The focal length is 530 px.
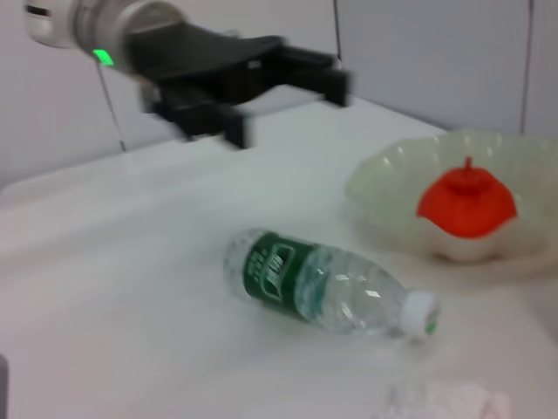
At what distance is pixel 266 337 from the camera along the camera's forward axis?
0.420 meters

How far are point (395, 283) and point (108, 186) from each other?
48.3cm

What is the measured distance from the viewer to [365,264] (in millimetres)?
401

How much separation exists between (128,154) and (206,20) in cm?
24.1

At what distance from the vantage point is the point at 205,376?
1.283 ft

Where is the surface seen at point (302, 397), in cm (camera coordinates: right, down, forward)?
(1.2, 12.7, 36.1)

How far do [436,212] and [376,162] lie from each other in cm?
11.5

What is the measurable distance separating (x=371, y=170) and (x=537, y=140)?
0.166m

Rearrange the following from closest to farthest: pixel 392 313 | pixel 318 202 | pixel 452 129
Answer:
1. pixel 392 313
2. pixel 318 202
3. pixel 452 129

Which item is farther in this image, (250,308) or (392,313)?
(250,308)

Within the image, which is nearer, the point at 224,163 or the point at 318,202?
the point at 318,202

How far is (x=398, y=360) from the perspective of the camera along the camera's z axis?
0.379 metres

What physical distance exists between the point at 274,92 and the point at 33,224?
0.451 m

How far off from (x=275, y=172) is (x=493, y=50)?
1.000ft

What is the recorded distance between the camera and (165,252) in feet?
1.831

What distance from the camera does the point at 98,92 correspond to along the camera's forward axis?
0.807 meters

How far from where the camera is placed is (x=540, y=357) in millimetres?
363

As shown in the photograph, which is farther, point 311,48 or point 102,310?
point 311,48

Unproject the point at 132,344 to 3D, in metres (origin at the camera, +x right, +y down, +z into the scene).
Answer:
(-0.124, 0.109, 0.435)

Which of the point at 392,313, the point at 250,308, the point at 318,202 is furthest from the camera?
the point at 318,202

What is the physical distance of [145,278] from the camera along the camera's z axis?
20.50 inches

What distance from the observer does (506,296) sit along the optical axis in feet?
1.385

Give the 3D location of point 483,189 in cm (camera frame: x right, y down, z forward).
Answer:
(17.0, -1.8, 45.5)
